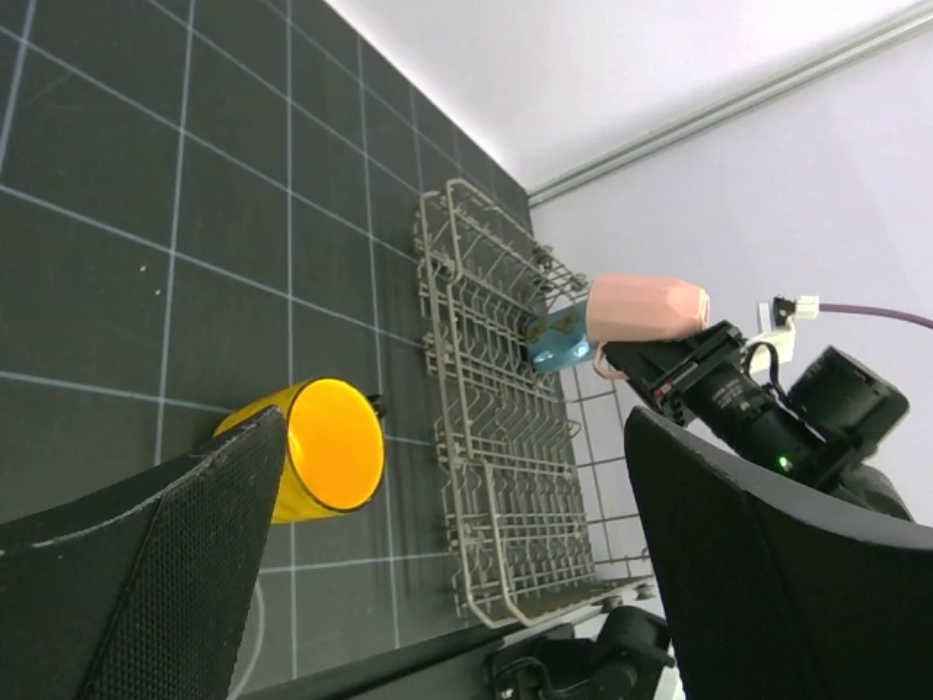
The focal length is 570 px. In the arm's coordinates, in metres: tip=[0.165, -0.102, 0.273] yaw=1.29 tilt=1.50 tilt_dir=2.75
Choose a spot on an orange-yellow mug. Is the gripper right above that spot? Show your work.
Orange-yellow mug: at (336, 455)
Spot straight below the gripper: (11, 558)
Offset right in the image ≈ 0.151 m
Offset up in the image ≈ 0.090 m
Image right, in the arm's axes = (cos(yaw), sin(yaw)) = (cos(1.29), sin(1.29)) = (0.277, 0.961)
Image up, in the arm's axes = (-sin(yaw), cos(yaw)) = (-0.961, 0.277)
Move = offset right × image right + offset up × image up = 0.151 × (0.277, 0.961) + 0.090 × (-0.961, 0.277) = (-0.045, 0.170) m
Goal = tip + move = (0.165, -0.102) + (-0.045, 0.170) = (0.120, 0.068) m
Distance to move = √((-0.045)² + 0.170²) = 0.176 m
Lined up (within 0.02 m)? 0.176 ≥ 0.02, so no
